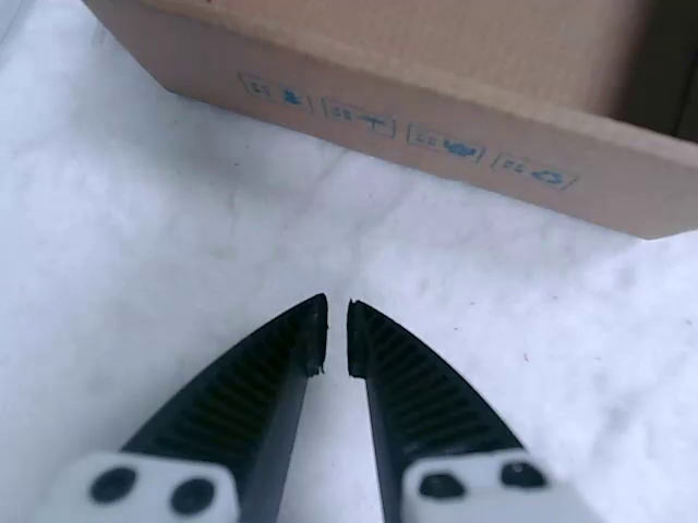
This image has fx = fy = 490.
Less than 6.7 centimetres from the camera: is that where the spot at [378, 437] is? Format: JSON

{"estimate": false}

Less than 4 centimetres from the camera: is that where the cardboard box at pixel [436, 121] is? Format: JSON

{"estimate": false}

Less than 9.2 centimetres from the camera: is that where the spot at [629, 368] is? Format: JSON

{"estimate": false}

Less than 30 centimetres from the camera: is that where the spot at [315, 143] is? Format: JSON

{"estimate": true}

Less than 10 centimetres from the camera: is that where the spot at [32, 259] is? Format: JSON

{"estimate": false}

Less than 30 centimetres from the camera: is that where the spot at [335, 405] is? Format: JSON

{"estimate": true}

